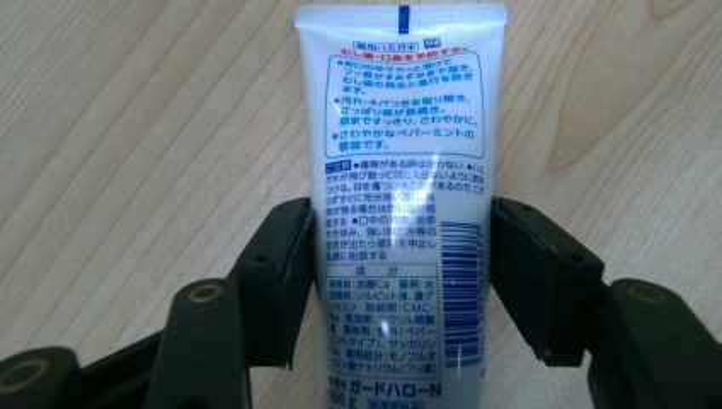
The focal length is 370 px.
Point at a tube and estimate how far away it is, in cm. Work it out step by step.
Location: (401, 196)
Edges: (312, 206), (491, 206)
Size in the image = 491 - 312 = 179 px
True size ≈ 4.0 cm
Depth = focal length * true size / size in the image = 370 * 4.0 / 179 = 8.3 cm
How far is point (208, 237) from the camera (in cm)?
11.7
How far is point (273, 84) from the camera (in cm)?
11.7
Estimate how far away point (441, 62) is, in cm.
10.0
